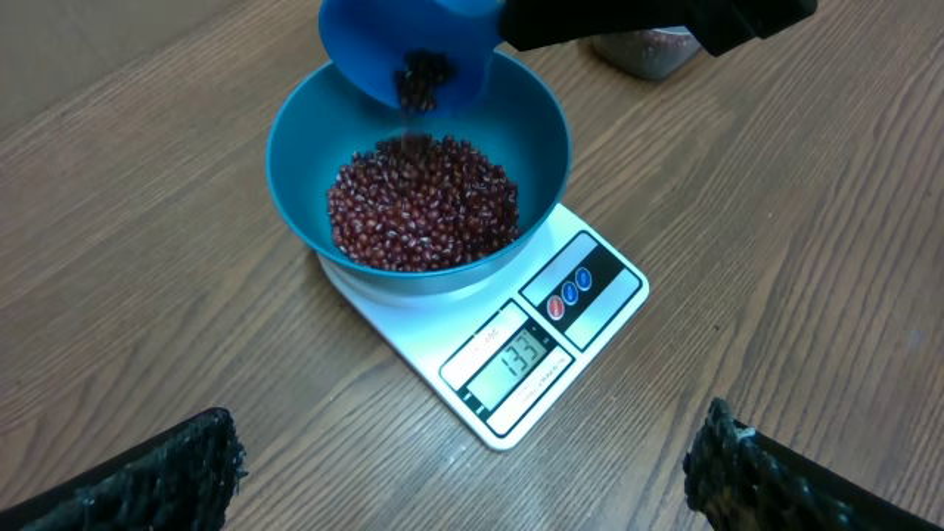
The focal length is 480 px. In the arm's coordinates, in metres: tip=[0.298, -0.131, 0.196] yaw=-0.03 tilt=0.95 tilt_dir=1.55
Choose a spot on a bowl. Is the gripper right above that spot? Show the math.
Bowl: at (332, 120)
Spot straight below the gripper: (473, 493)
Offset right in the image ~ -0.092 m
Offset up in the image ~ 0.210 m
Image right, in the arm's axes = (cos(yaw), sin(yaw)) = (cos(-0.03), sin(-0.03)) = (1.000, -0.030)
Image up, in the arm's axes = (-sin(yaw), cos(yaw)) = (0.030, 1.000)
Move = offset right * image right + offset up * image up = -0.092 * (1.000, -0.030) + 0.210 * (0.030, 1.000) = (-0.086, 0.213) m
Goal = tip + move = (0.298, -0.131) + (-0.086, 0.213) = (0.212, 0.082) m
Length of the move = sqrt((-0.086)**2 + 0.213**2) = 0.230 m
Lined up (within 0.02 m)? 0.230 >= 0.02, so no
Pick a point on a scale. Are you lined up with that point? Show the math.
Scale: at (499, 339)
Spot straight below the gripper: (473, 493)
Offset right in the image ~ 0.014 m
Offset up in the image ~ 0.085 m
Image right, in the arm's axes = (cos(yaw), sin(yaw)) = (cos(-0.03), sin(-0.03)) = (1.000, -0.030)
Image up, in the arm's axes = (-sin(yaw), cos(yaw)) = (0.030, 1.000)
Move = offset right * image right + offset up * image up = 0.014 * (1.000, -0.030) + 0.085 * (0.030, 1.000) = (0.017, 0.085) m
Goal = tip + move = (0.298, -0.131) + (0.017, 0.085) = (0.315, -0.046) m
Length of the move = sqrt(0.017**2 + 0.085**2) = 0.087 m
Lined up (within 0.02 m)? 0.087 >= 0.02, so no
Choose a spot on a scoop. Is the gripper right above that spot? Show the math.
Scoop: at (372, 30)
Spot straight below the gripper: (473, 493)
Offset right in the image ~ -0.053 m
Offset up in the image ~ 0.200 m
Image right, in the arm's axes = (cos(yaw), sin(yaw)) = (cos(-0.03), sin(-0.03)) = (1.000, -0.030)
Image up, in the arm's axes = (-sin(yaw), cos(yaw)) = (0.030, 1.000)
Move = offset right * image right + offset up * image up = -0.053 * (1.000, -0.030) + 0.200 * (0.030, 1.000) = (-0.047, 0.202) m
Goal = tip + move = (0.298, -0.131) + (-0.047, 0.202) = (0.251, 0.071) m
Length of the move = sqrt((-0.047)**2 + 0.202**2) = 0.207 m
Lined up (within 0.02 m)? 0.207 >= 0.02, so no
